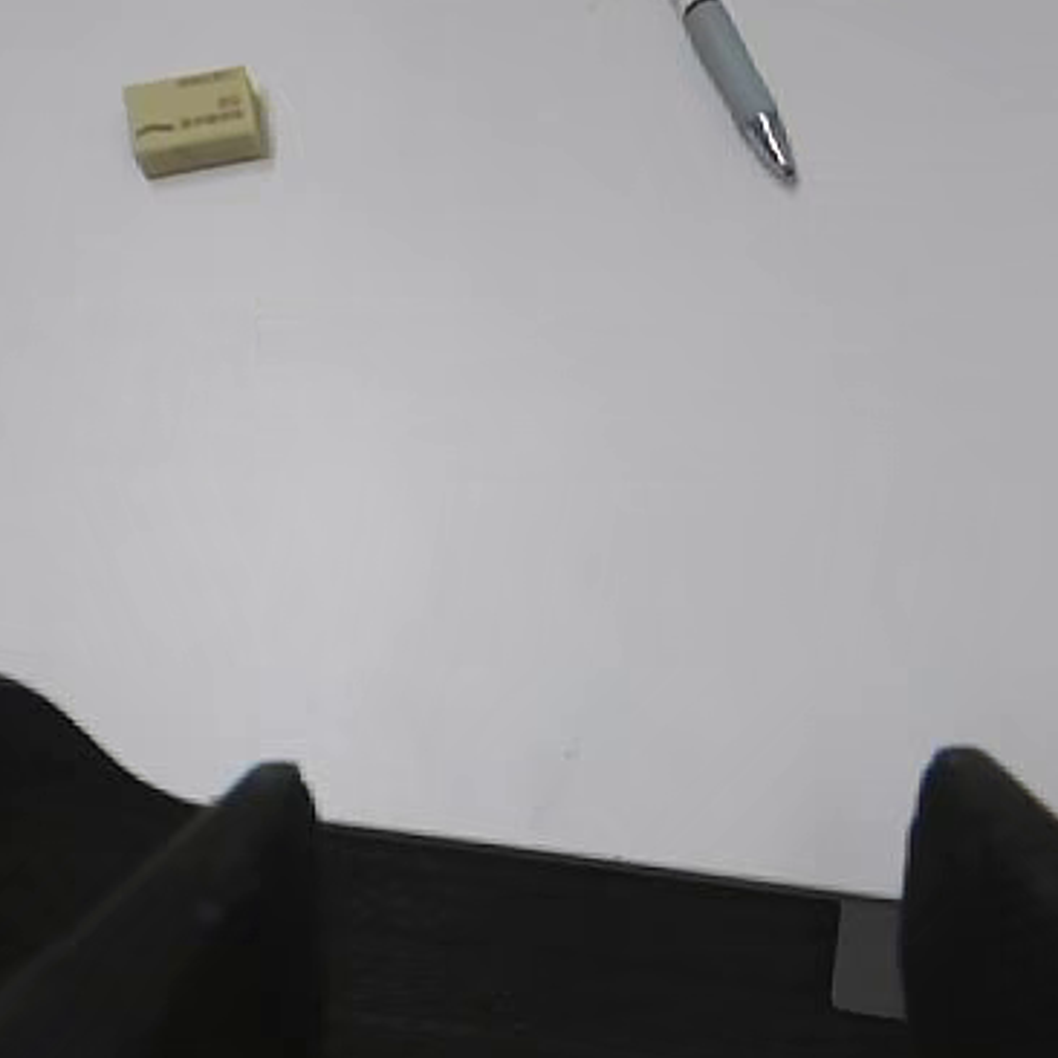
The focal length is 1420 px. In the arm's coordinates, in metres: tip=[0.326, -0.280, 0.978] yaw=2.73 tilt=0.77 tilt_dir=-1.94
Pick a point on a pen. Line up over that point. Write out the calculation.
Pen: at (718, 47)
Going straight down, the gripper lands at: (646, 1047)
Offset right in the picture ≈ 0.023 m
Offset up in the picture ≈ 0.236 m
Picture right, in the arm's axes = (cos(yaw), sin(yaw)) = (cos(2.73), sin(2.73)) = (-0.916, 0.400)
Picture up, in the arm's axes = (-sin(yaw), cos(yaw)) = (-0.400, -0.916)
Move = offset right * picture right + offset up * picture up = 0.023 * (-0.916, 0.400) + 0.236 * (-0.400, -0.916) = (-0.115, -0.207) m
Target = tip + move = (0.326, -0.280) + (-0.115, -0.207) = (0.211, -0.487) m
Distance to move = sqrt((-0.115)^2 + (-0.207)^2) = 0.237 m
Lined up before the move (within 0.02 m)? 0.237 >= 0.02, so no
